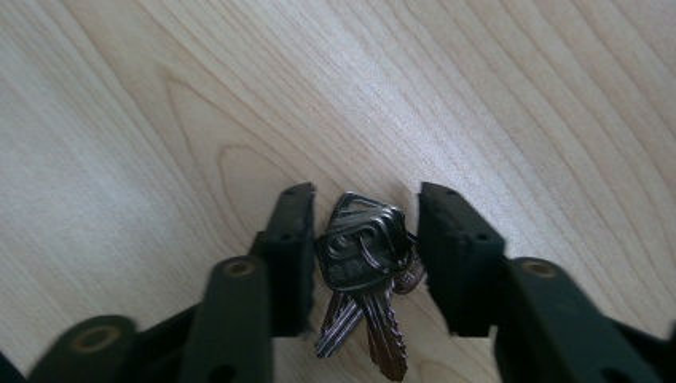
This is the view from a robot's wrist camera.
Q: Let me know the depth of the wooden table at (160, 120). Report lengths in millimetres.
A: 112mm
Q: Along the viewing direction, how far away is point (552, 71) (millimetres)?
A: 117mm
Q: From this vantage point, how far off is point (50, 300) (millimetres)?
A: 113mm
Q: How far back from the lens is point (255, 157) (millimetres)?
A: 114mm
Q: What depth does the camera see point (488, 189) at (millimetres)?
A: 118mm
